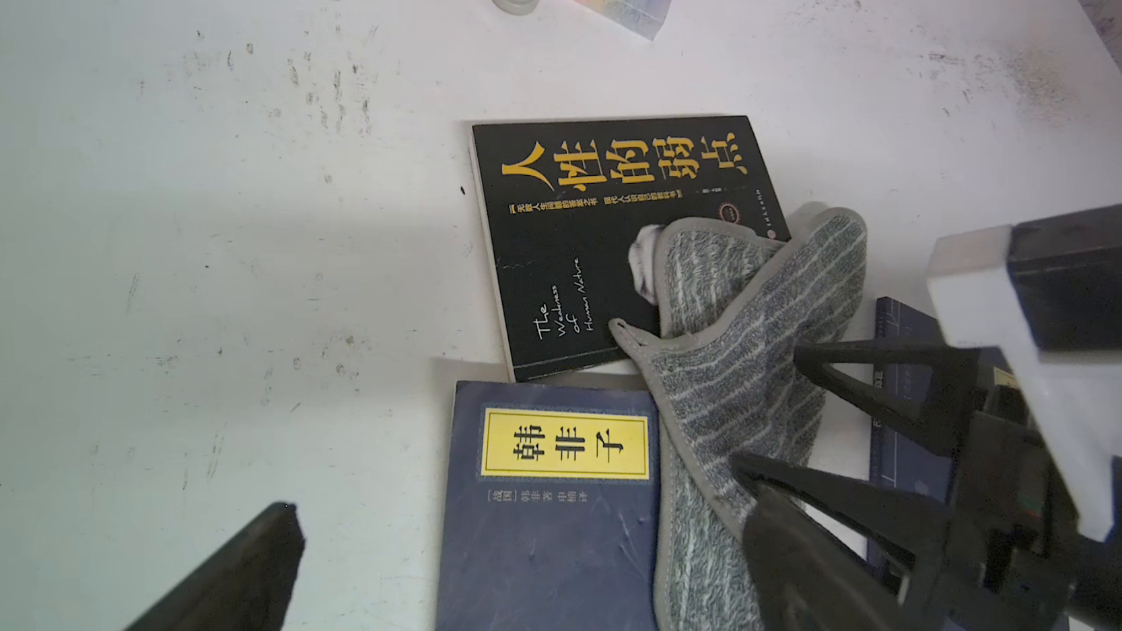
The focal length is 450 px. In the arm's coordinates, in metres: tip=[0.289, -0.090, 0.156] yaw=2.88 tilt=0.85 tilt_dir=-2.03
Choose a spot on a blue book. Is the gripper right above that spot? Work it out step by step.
Blue book: pixel (551, 539)
Where the gripper would land: (466, 480)
Error right in the picture: about 0.043 m
Error up in the picture: about -0.027 m
Picture right, in the arm's axes = (cos(yaw), sin(yaw)) = (cos(2.88), sin(2.88)) = (-0.966, 0.259)
Picture up, in the arm's axes = (-sin(yaw), cos(yaw)) = (-0.259, -0.966)
Move = error right * picture right + error up * picture up = 0.043 * (-0.966, 0.259) + (-0.027) * (-0.259, -0.966) = (-0.035, 0.037) m
Goal = tip + move = (0.289, -0.090) + (-0.035, 0.037) = (0.254, -0.053) m
Distance to move = sqrt((-0.035)^2 + 0.037^2) = 0.051 m
Lined up (within 0.02 m)? 0.051 >= 0.02, so no
